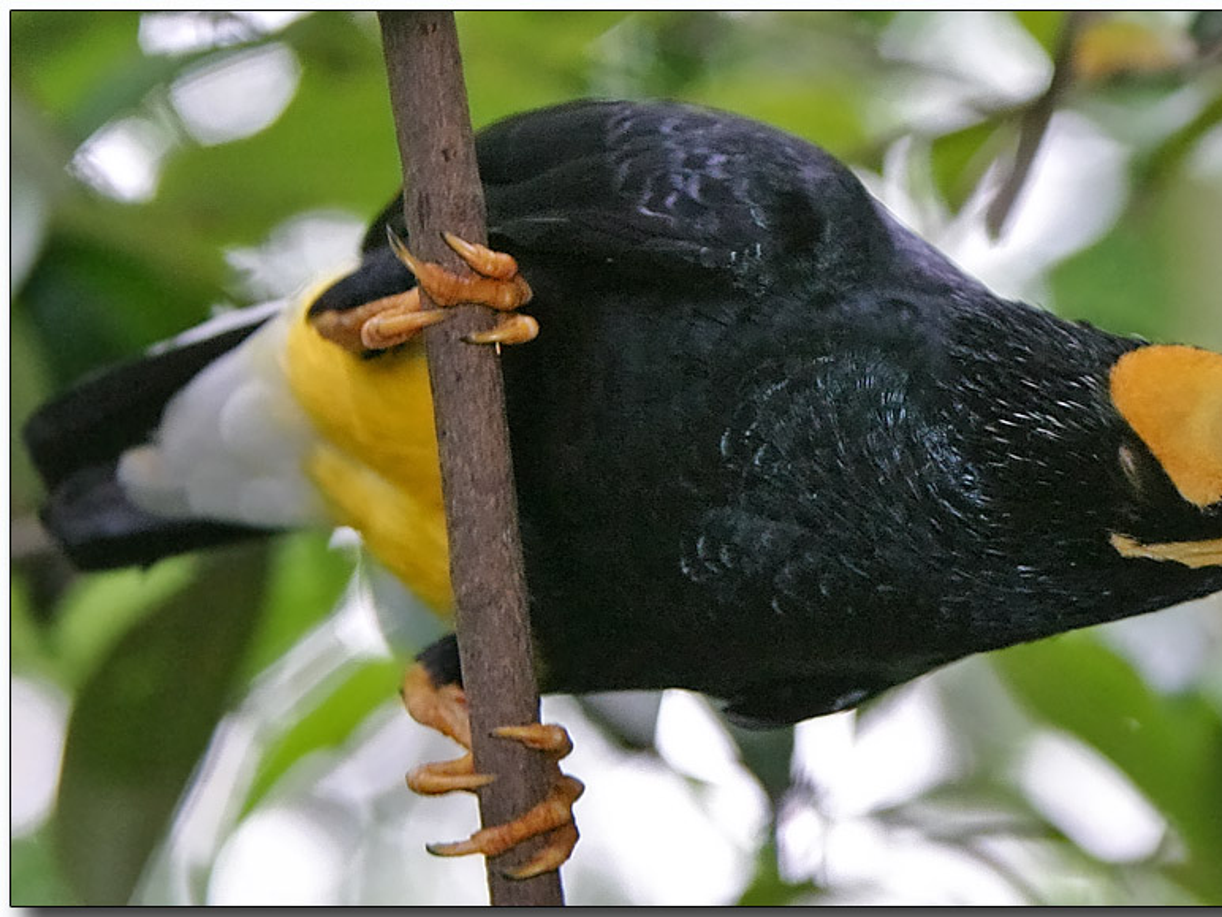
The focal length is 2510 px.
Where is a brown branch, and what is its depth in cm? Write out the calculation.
Pixel: (467, 436)
Opposite edges: (417, 11), (524, 898)
Size in pixels = √((524 - 417)² + (898 - 11)²) = 893 px
Actual size ≈ 12.4 cm
Distance from the camera = focal length × actual size / size in pixels = 2510 × 12.4 / 893 = 34.9 cm
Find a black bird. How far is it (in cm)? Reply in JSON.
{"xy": [736, 434], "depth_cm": 37.5}
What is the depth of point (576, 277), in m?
0.381
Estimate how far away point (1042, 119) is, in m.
0.438
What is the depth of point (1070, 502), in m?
0.366
